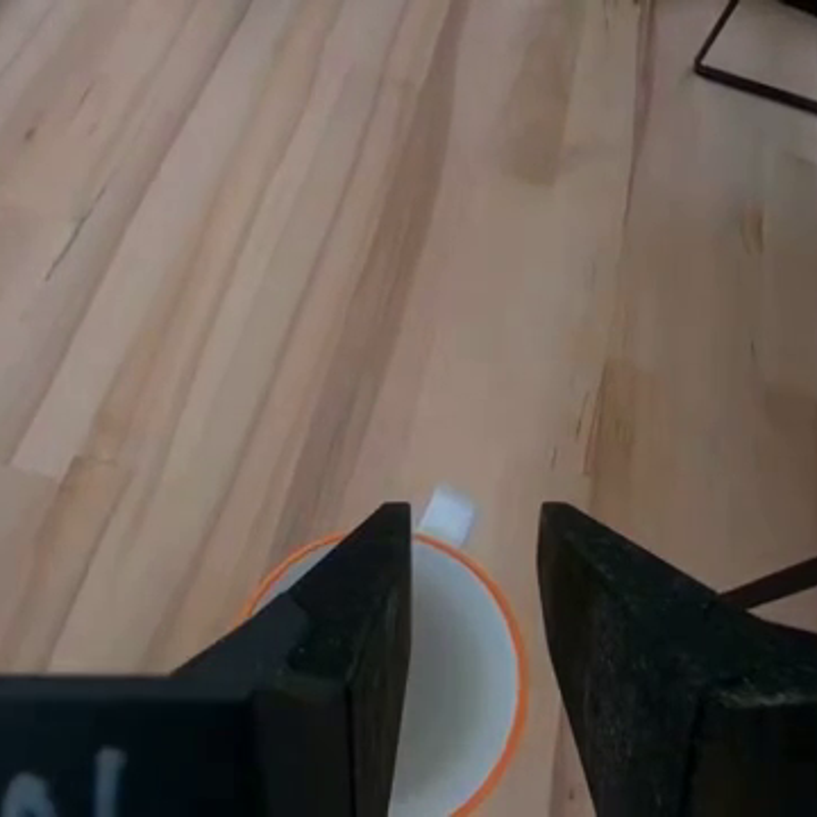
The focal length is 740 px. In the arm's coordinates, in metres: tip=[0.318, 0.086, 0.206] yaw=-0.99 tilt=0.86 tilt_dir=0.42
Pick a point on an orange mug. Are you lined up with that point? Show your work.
Orange mug: pixel (450, 668)
Going straight down, the gripper lands at: (349, 717)
Gap right in the image ≈ 0.021 m
Gap up in the image ≈ 0.003 m
Image right, in the arm's axes = (cos(yaw), sin(yaw)) = (cos(-0.99), sin(-0.99)) = (0.549, -0.836)
Image up, in the arm's axes = (-sin(yaw), cos(yaw)) = (0.836, 0.549)
Move = gap right · image right + gap up · image up = 0.021 · (0.549, -0.836) + 0.003 · (0.836, 0.549) = (0.014, -0.016) m
Target = tip + move = (0.318, 0.086) + (0.014, -0.016) = (0.332, 0.070) m
Distance to move = √(0.014² + (-0.016)²) = 0.021 m
Lined up (within 0.02 m)? 0.021 ≥ 0.02, so no
